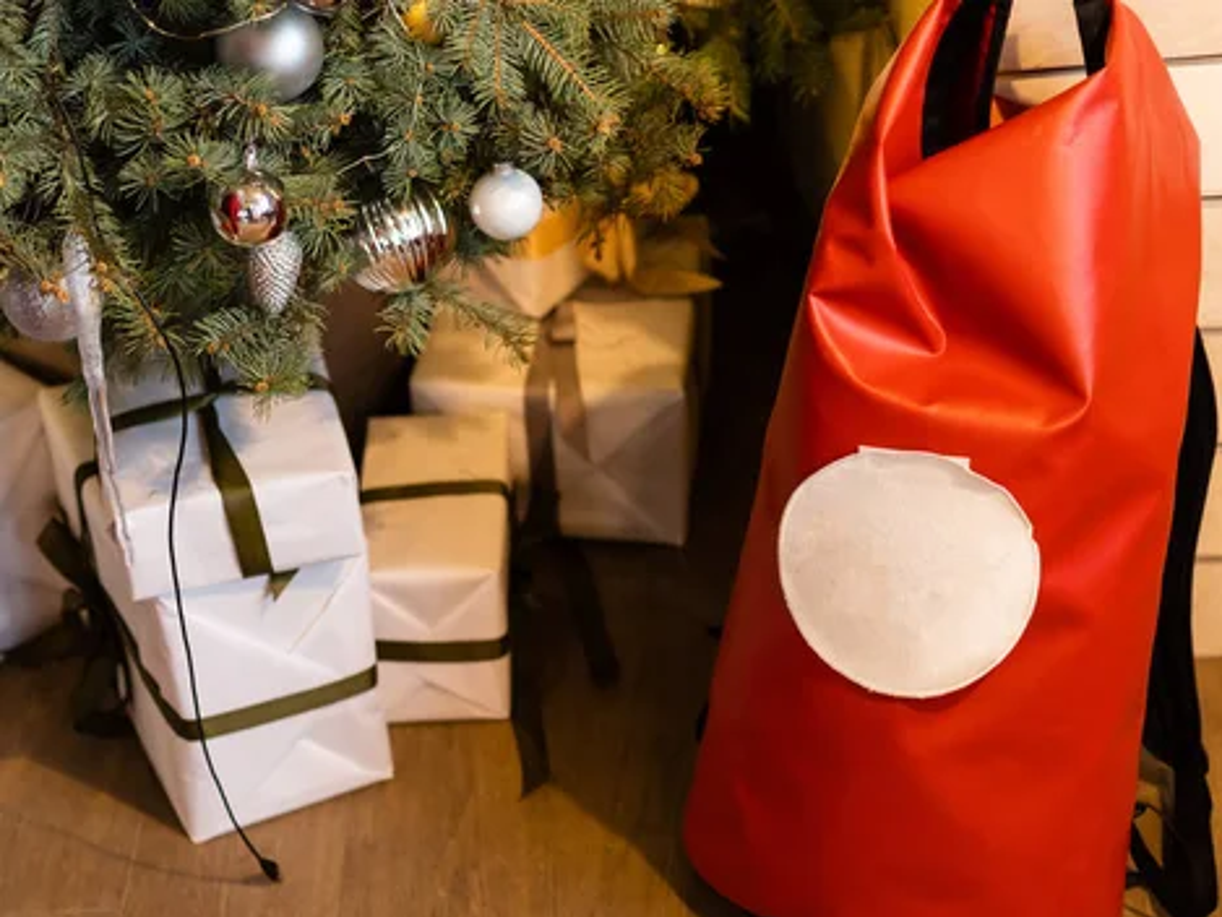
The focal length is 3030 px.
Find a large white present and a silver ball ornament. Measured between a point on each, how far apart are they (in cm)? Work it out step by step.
Large white present: pixel (243, 668), depth: about 209.8 cm
Silver ball ornament: pixel (402, 243), depth: about 198.3 cm
Difference across the image: about 30.9 cm
Depth difference = 209.8 - 198.3 = 11.5 cm
Distance = sqrt(difference across the image^2 + depth difference^2) = sqrt(30.9^2 + 11.5^2) = 33.0 cm
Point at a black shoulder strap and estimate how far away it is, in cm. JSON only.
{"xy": [1179, 686], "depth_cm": 210.8}
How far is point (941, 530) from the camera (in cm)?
188.2
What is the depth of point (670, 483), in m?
2.408
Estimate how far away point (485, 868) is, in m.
2.144
